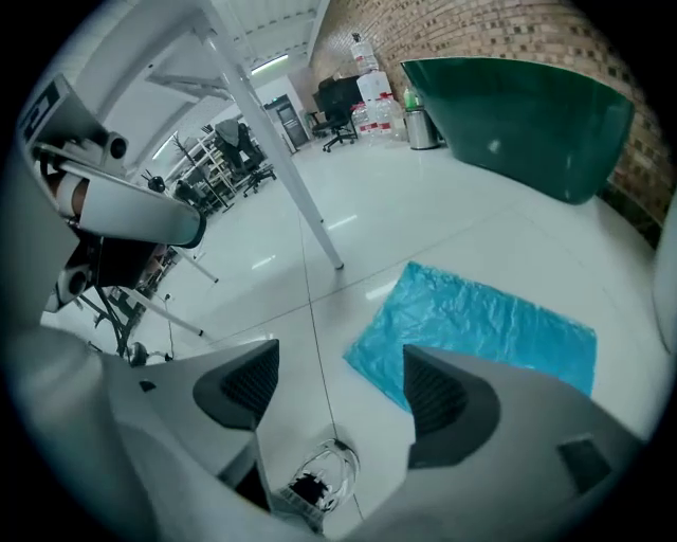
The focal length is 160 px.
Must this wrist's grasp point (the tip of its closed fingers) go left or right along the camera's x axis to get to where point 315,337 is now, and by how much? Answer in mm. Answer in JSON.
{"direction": "left", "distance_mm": 53}

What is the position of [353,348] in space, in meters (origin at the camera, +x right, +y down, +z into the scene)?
(0.031, 0.173, 0.322)

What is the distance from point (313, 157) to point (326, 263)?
2.483 m

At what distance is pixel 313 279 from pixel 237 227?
4.129 ft

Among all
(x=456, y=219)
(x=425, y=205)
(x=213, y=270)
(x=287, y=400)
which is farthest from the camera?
(x=213, y=270)

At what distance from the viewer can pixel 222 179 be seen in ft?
11.738

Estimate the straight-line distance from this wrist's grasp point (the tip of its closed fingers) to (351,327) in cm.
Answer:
27.1

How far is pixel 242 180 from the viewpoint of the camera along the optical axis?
152.95 inches

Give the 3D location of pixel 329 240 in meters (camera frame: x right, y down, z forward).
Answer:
(-0.028, -0.077, 0.434)

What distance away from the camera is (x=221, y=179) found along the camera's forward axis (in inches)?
140.82

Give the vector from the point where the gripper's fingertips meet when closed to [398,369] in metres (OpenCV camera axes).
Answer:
(0.120, 0.142, 0.160)

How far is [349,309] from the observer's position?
0.394m

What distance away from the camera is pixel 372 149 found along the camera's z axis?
1348 millimetres

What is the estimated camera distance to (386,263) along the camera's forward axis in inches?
17.40

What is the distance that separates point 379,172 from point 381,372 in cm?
104.0

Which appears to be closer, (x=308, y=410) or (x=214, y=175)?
(x=308, y=410)

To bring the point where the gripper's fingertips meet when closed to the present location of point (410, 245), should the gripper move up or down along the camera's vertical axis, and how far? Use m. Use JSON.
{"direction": "up", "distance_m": 0.124}

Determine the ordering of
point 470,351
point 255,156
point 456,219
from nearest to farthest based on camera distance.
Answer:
1. point 470,351
2. point 456,219
3. point 255,156

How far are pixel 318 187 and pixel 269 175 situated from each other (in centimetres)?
174.6

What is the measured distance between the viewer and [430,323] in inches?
11.67

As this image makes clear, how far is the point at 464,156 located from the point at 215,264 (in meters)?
1.691

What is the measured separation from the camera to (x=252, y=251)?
0.829 metres

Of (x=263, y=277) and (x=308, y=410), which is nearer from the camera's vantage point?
(x=308, y=410)

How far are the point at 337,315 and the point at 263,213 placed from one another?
1194mm

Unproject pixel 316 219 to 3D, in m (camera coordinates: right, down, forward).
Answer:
(-0.057, -0.122, 0.384)

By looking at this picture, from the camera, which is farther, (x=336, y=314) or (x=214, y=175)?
(x=214, y=175)

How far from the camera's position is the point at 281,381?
12.90 inches
